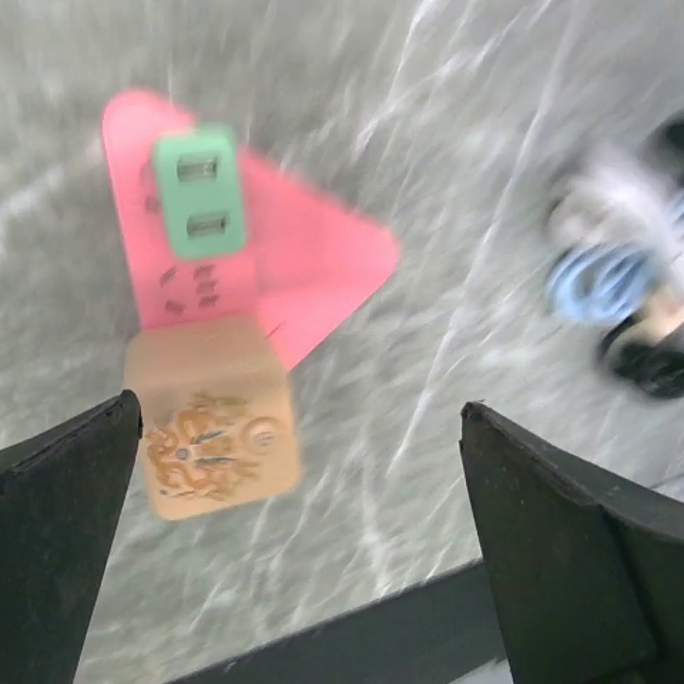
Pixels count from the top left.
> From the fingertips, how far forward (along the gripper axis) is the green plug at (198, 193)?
70 mm.
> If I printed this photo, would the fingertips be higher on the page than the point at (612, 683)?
Yes.
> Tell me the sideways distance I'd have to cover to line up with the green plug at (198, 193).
Left: 34 mm.
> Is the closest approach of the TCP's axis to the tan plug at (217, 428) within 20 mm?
No.
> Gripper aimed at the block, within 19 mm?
No.
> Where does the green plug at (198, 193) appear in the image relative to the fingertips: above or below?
Above.
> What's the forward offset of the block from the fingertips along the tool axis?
102 mm.
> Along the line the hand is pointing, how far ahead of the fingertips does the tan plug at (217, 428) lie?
19 mm.
